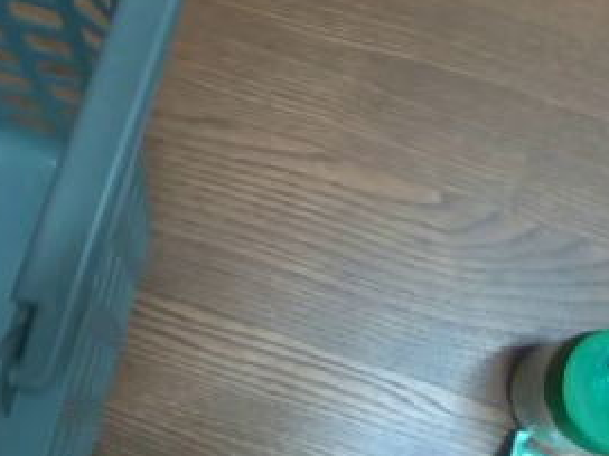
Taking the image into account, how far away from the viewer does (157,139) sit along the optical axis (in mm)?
477

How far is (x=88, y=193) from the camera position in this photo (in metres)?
0.177

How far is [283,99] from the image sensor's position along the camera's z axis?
1.604ft

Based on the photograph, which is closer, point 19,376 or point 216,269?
point 19,376

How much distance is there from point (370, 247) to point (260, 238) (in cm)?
7.0

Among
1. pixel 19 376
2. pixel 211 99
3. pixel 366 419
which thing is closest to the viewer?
pixel 19 376

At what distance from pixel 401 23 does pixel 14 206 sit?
28.1 centimetres

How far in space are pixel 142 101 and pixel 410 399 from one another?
1.022 feet

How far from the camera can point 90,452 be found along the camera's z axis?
0.416 metres

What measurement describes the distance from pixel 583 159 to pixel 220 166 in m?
0.246

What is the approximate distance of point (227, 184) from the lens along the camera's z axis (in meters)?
0.472

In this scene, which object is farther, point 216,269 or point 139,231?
point 216,269

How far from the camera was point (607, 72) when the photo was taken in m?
0.507

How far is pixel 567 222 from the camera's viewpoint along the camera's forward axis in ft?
1.566

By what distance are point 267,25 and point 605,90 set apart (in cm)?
24.2

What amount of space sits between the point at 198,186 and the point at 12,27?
17.3 cm

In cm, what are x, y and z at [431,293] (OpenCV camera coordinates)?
(8.1, 4.2, 46.1)

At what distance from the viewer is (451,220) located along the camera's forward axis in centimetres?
47.3

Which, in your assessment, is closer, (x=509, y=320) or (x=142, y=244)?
(x=142, y=244)

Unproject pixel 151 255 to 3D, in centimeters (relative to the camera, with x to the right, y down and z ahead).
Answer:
(-9.4, 1.7, 45.8)

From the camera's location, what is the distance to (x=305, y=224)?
46.8 cm

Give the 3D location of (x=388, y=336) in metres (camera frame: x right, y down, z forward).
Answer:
(0.053, 0.068, 0.452)

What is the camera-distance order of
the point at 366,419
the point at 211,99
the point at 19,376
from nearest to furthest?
the point at 19,376 → the point at 366,419 → the point at 211,99
